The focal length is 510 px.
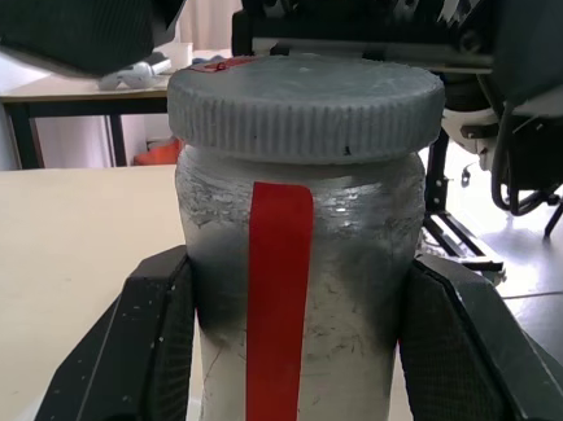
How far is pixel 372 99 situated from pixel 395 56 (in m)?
0.062

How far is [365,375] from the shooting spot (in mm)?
90

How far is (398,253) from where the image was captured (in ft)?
0.277

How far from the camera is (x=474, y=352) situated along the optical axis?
0.217ft

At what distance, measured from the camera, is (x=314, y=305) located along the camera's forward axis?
0.080 metres

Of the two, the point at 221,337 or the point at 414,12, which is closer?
the point at 221,337

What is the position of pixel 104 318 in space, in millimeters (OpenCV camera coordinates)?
(-26, 16, 73)

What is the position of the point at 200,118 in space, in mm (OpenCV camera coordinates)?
(-12, -13, 75)

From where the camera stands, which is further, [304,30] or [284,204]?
[304,30]

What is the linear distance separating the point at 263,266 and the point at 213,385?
31mm

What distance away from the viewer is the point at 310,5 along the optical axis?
0.127 meters

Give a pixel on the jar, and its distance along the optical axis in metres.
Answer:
(305, 345), 0.083 metres

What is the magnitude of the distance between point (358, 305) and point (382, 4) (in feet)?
0.252

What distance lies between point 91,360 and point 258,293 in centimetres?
2.7

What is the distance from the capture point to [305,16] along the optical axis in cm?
12.9

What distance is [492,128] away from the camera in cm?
29.8

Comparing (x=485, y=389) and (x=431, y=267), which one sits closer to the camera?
(x=485, y=389)

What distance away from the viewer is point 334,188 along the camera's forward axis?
75 mm
